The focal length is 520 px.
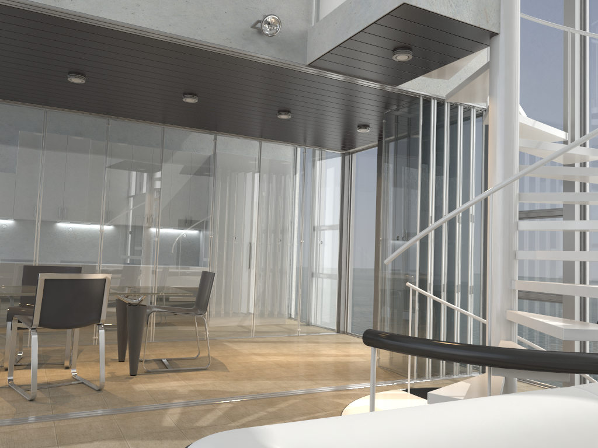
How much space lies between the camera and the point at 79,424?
326cm

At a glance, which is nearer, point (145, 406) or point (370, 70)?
point (145, 406)

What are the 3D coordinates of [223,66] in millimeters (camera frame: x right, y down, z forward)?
(-642, -1336, 4398)

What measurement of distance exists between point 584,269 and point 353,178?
150 inches

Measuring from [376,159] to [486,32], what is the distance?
3.67 meters

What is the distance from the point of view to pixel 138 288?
5.08 metres

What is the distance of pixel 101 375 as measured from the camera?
13.3ft

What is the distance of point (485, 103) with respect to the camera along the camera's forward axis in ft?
17.3

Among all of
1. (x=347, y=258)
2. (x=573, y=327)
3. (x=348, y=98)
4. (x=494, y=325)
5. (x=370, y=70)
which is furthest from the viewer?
(x=347, y=258)

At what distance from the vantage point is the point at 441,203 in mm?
5037

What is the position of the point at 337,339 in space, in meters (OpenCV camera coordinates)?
(0.52, 1.58, 7.07)

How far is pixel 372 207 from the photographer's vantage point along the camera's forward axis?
723 centimetres

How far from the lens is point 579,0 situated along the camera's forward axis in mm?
4573

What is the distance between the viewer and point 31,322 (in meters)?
3.93

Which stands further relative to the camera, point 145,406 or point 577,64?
point 577,64

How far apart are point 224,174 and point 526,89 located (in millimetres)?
3715

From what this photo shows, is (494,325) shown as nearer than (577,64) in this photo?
Yes

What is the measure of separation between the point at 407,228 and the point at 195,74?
95.9 inches

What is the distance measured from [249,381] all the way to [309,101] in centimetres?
280

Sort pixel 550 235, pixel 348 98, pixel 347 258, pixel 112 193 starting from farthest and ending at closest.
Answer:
1. pixel 347 258
2. pixel 112 193
3. pixel 348 98
4. pixel 550 235

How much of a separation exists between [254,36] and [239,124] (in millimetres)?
2290

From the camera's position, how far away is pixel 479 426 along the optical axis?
4.36 ft

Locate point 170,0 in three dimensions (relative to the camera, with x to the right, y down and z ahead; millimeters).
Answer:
(-937, -1634, 3788)
